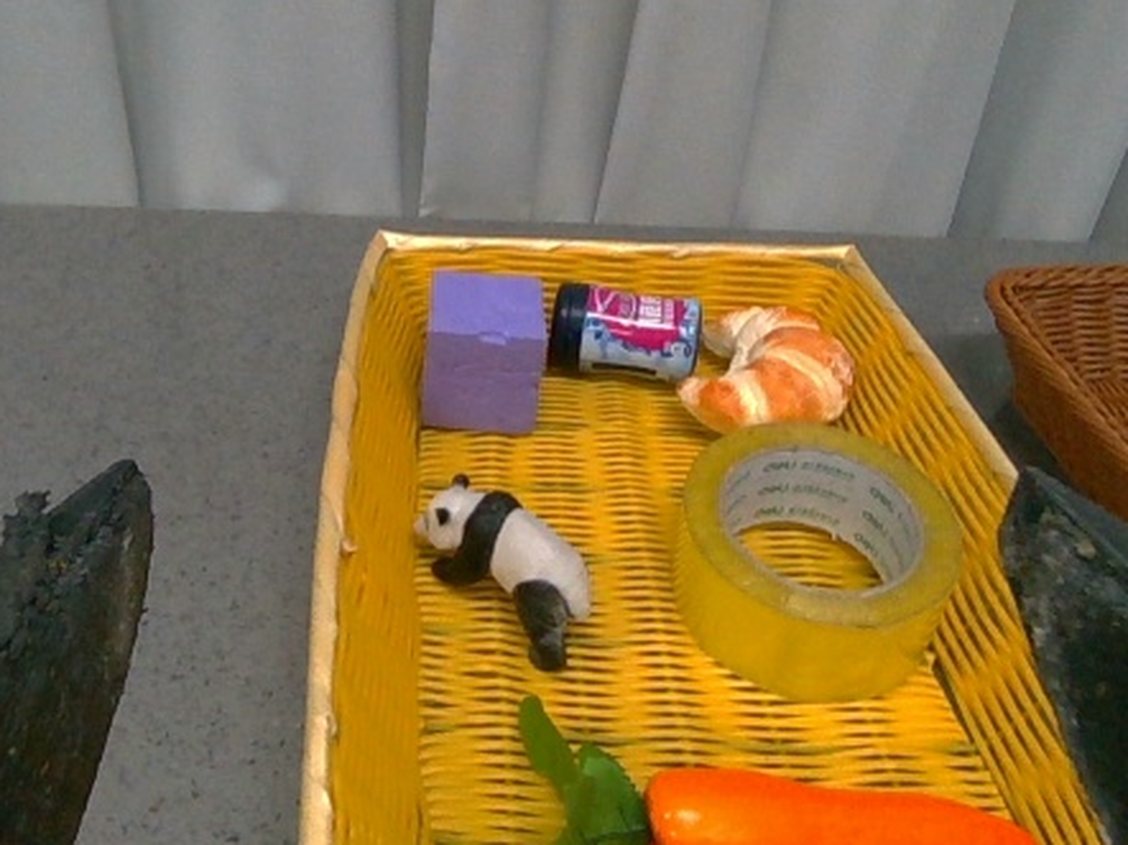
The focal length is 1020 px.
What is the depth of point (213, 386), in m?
0.553
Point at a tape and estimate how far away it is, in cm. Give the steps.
Location: (817, 626)
Opposite edges: (682, 500), (941, 621)
Size in pixels = √((941 - 682)² + (621 - 500)²) = 286 px
Actual size ≈ 10.7 cm
Distance from the camera = focal length · actual size / size in pixels = 1020 · 10.7 / 286 = 38.2 cm
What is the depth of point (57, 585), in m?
0.079
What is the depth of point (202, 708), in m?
0.388
